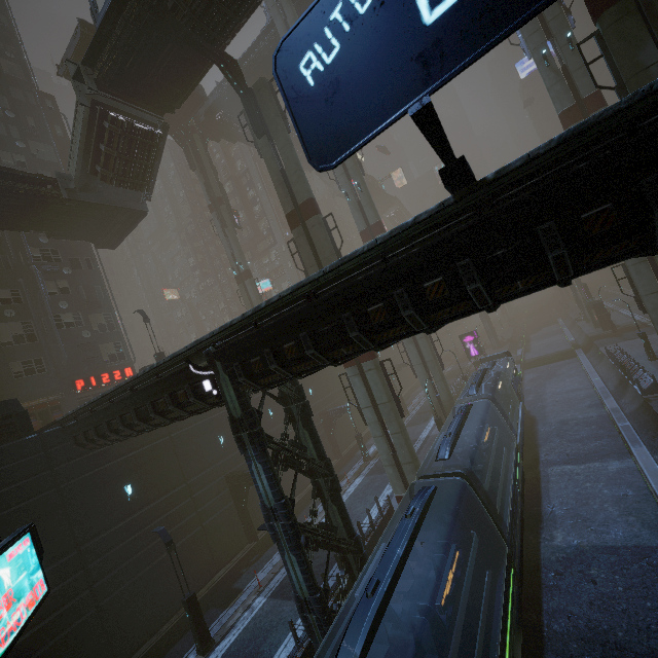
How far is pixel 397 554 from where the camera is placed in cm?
830

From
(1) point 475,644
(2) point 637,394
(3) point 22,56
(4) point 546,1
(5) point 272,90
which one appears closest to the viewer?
(4) point 546,1

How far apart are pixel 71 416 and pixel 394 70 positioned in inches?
788

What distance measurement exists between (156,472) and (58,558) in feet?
17.9

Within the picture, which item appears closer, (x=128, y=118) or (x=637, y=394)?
(x=128, y=118)

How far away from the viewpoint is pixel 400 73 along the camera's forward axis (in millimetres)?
3990

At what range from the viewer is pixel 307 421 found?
1255 centimetres

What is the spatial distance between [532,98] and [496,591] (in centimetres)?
9416

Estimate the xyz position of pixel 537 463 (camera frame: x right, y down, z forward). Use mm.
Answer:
(13368, 8615, 21125)

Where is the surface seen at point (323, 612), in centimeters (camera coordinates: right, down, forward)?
(-17, 859, 998)

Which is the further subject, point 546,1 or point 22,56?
point 22,56

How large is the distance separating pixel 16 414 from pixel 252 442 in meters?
14.2

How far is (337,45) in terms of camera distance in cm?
433

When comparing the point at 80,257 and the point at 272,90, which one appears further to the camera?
the point at 80,257

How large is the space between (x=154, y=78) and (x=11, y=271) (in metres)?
20.1

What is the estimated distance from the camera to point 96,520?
55.9ft

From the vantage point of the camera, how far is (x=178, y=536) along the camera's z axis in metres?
19.6

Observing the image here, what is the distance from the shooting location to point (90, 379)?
93.4 feet

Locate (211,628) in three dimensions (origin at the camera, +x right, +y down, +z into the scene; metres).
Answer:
(-5.74, 14.60, 16.03)

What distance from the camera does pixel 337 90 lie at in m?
4.43

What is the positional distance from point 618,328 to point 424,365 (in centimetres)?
3041

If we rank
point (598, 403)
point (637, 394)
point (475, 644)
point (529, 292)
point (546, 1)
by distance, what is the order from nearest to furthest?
point (546, 1), point (529, 292), point (475, 644), point (637, 394), point (598, 403)

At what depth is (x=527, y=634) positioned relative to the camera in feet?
37.3
